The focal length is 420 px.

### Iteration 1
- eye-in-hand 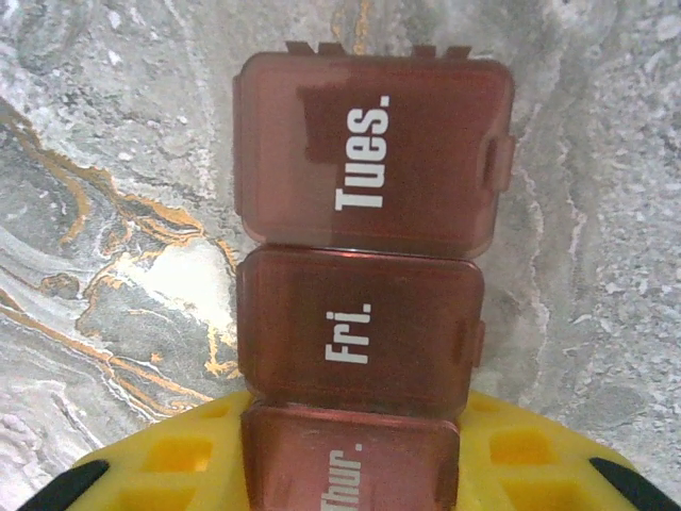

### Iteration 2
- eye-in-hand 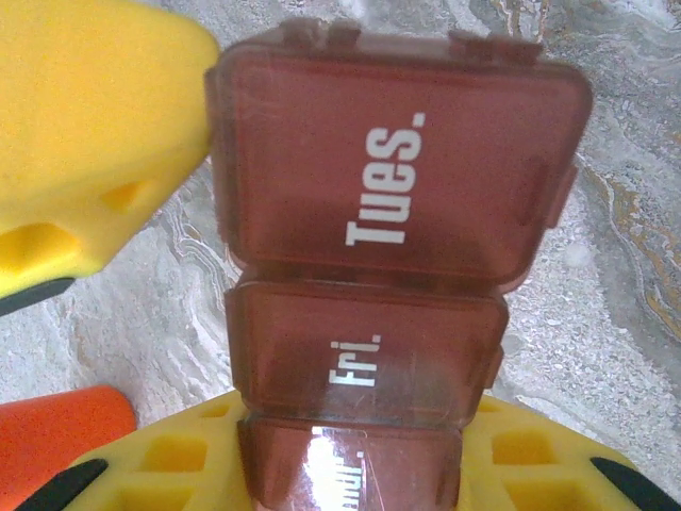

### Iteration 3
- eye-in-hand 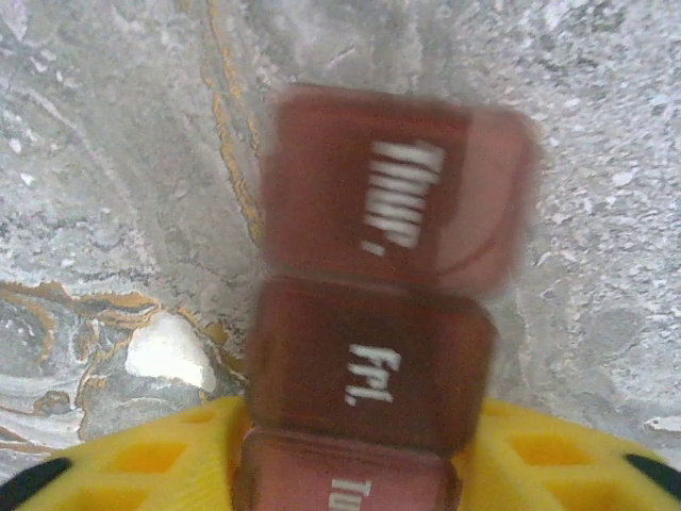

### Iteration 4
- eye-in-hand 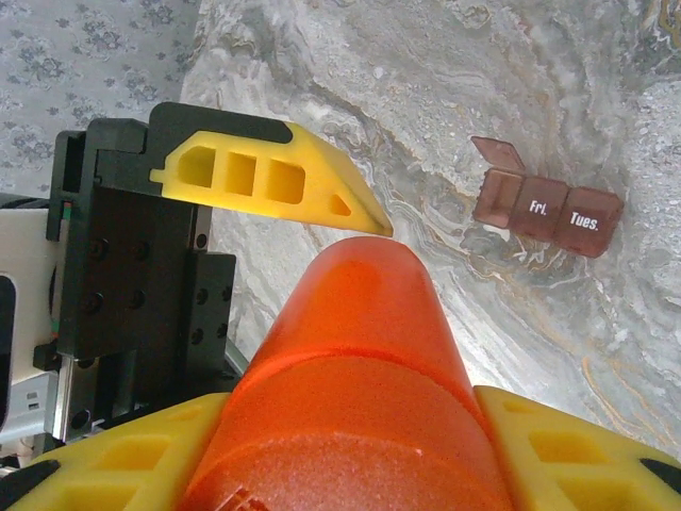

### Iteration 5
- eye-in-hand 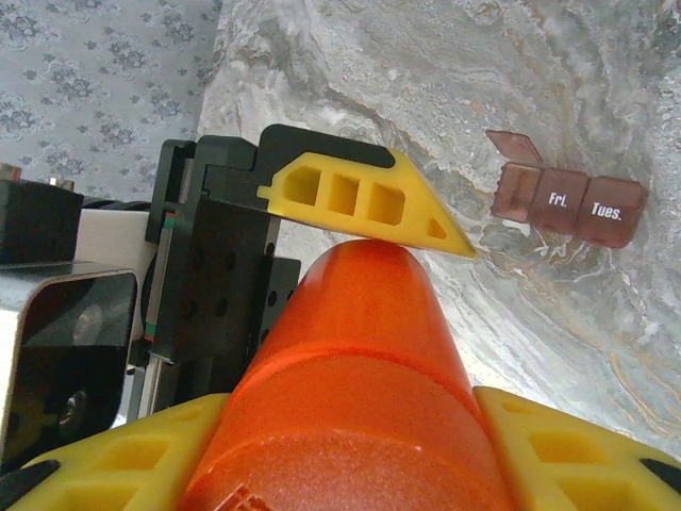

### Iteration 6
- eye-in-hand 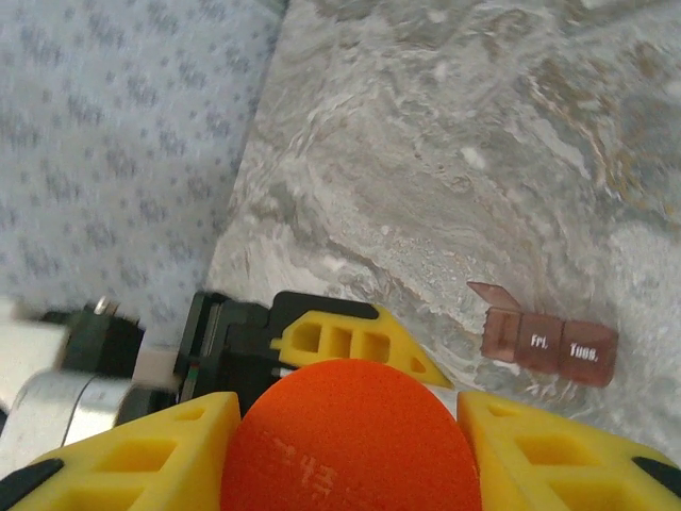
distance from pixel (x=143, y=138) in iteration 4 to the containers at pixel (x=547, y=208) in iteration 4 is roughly 0.237m
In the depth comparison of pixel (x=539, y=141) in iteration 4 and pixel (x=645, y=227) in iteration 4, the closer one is pixel (x=645, y=227) in iteration 4.
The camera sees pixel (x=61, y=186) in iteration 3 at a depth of 0.087m.
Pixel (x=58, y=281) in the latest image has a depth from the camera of 0.623m.
